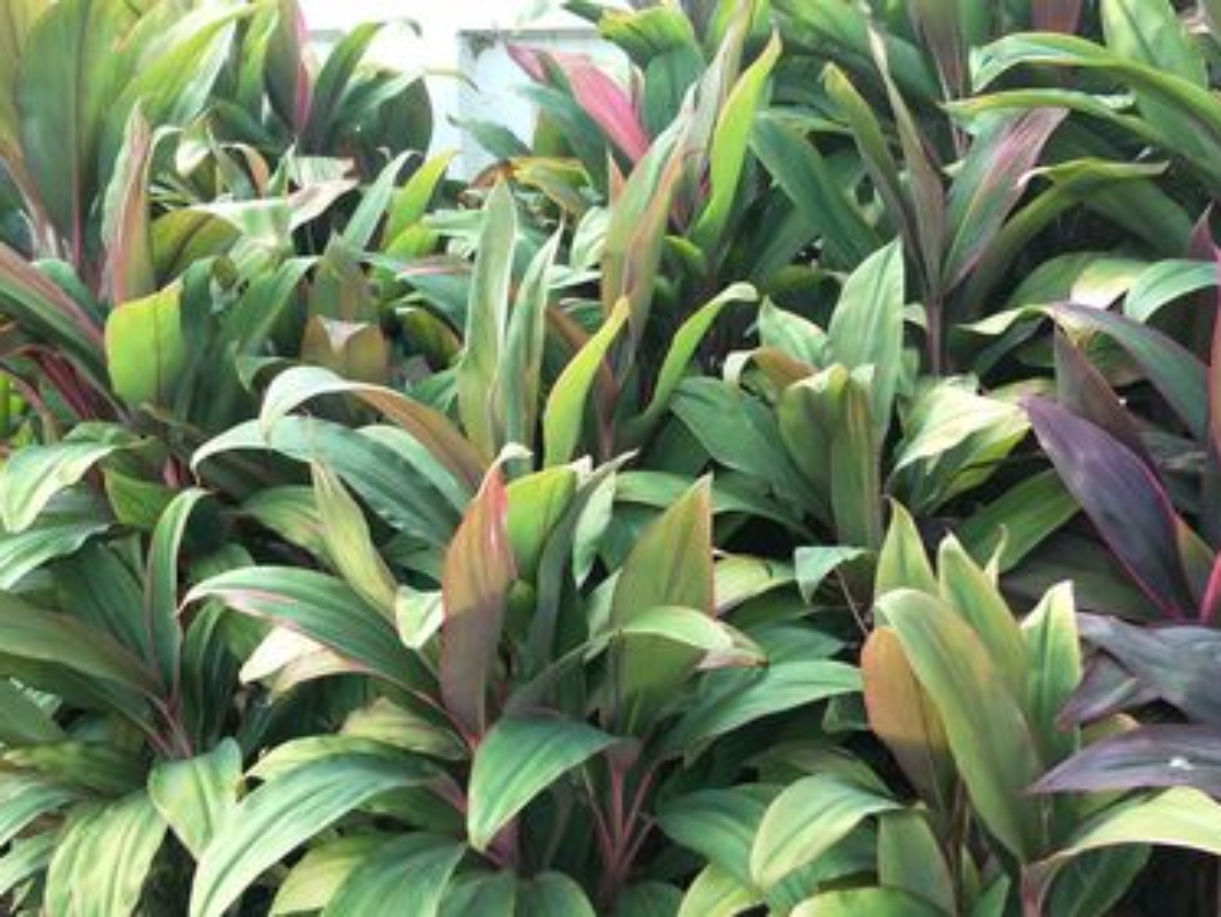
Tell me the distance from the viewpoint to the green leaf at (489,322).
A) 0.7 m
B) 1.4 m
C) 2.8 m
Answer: C) 2.8 m
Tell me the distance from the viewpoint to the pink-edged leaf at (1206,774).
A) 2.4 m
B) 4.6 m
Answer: A) 2.4 m
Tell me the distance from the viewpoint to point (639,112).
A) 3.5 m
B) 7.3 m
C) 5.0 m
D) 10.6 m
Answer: A) 3.5 m
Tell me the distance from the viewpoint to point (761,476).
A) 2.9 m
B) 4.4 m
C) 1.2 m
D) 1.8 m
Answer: A) 2.9 m
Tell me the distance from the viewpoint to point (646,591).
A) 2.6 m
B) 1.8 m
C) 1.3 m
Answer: A) 2.6 m
